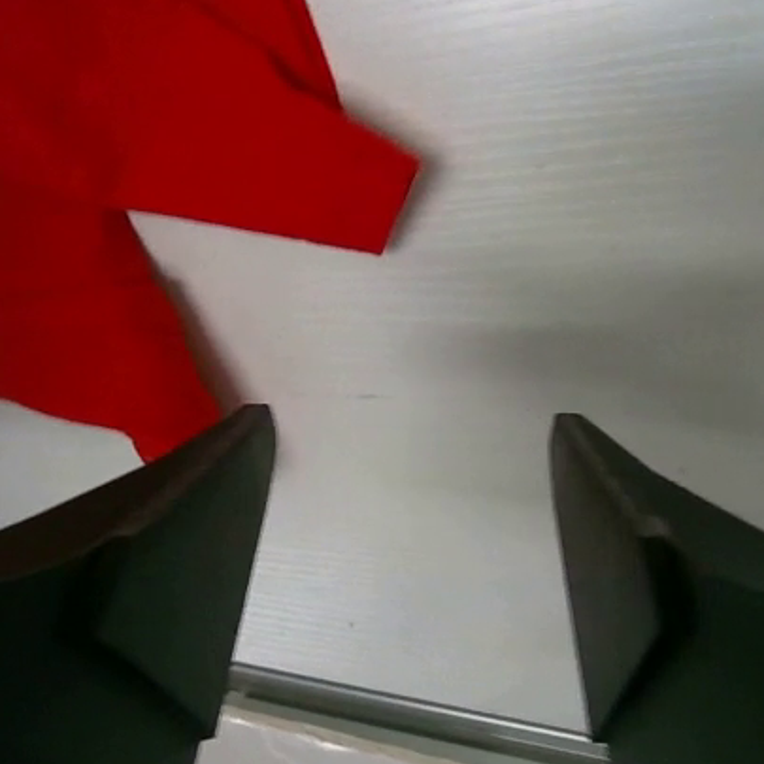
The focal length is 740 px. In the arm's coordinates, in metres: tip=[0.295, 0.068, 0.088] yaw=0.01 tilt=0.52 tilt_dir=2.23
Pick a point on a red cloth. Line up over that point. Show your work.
Red cloth: pixel (70, 53)
Spot straight below the gripper: (508, 290)
Error right in the picture: about -0.130 m
Error up in the picture: about 0.060 m
Picture right, in the arm's axes = (cos(yaw), sin(yaw)) = (cos(0.01), sin(0.01)) = (1.000, 0.010)
Picture up, in the arm's axes = (-sin(yaw), cos(yaw)) = (-0.010, 1.000)
Move = error right * picture right + error up * picture up = -0.130 * (1.000, 0.010) + 0.060 * (-0.010, 1.000) = (-0.131, 0.059) m
Target = tip + move = (0.295, 0.068) + (-0.131, 0.059) = (0.164, 0.127) m
Length of the move = sqrt((-0.131)^2 + 0.059^2) = 0.144 m
Lined up to begin with (within 0.02 m)? 0.144 >= 0.02, so no
